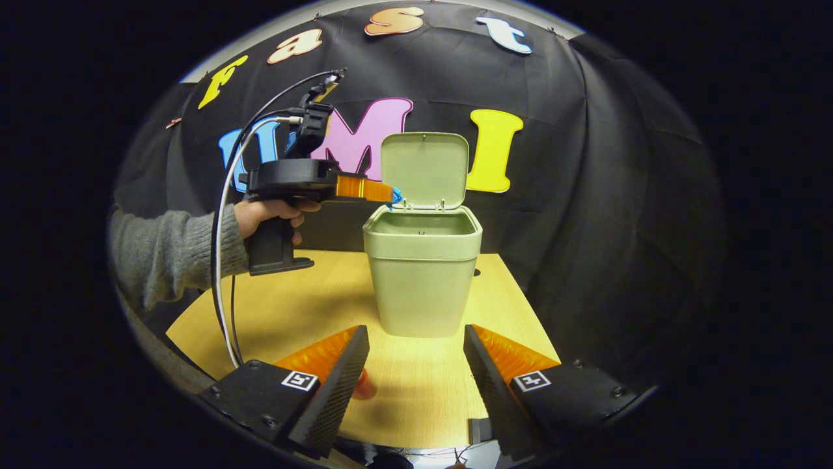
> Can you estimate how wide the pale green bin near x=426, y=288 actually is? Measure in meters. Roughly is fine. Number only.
0.18
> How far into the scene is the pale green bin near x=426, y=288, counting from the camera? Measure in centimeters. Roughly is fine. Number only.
35
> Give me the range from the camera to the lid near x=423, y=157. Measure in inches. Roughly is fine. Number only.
17
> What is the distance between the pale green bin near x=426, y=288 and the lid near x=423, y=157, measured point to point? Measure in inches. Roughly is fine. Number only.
12
